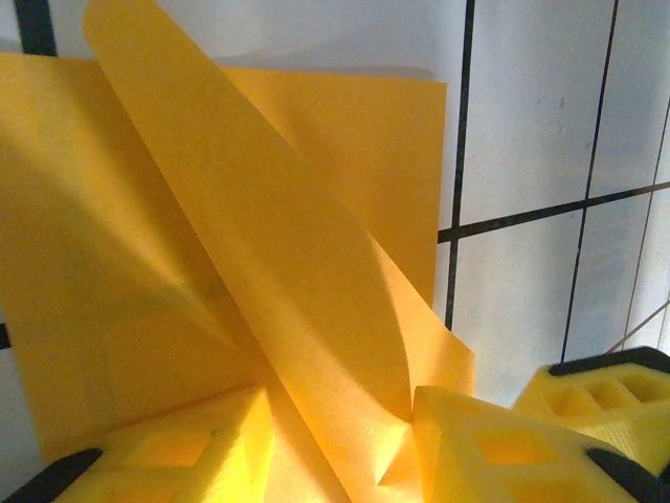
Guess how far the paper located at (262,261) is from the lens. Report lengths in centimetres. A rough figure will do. 7
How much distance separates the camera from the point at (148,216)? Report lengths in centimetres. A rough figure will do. 7
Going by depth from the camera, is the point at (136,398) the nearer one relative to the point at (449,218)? yes
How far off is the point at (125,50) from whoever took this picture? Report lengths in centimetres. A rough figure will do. 6
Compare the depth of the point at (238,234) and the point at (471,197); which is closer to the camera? point at (238,234)
